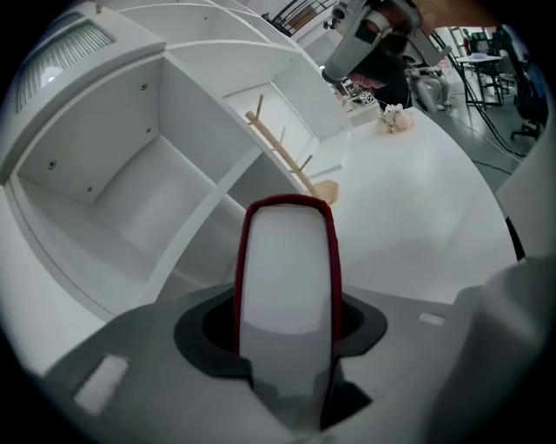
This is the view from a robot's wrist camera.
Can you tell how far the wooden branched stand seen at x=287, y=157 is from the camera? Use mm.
approximately 346 mm
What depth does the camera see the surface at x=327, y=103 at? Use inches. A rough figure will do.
approximately 22 in
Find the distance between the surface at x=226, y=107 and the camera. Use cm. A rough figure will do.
approximately 15 cm
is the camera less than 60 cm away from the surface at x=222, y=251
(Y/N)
Y
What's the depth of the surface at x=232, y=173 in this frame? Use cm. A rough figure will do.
approximately 15 cm
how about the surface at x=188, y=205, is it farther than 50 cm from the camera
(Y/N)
N
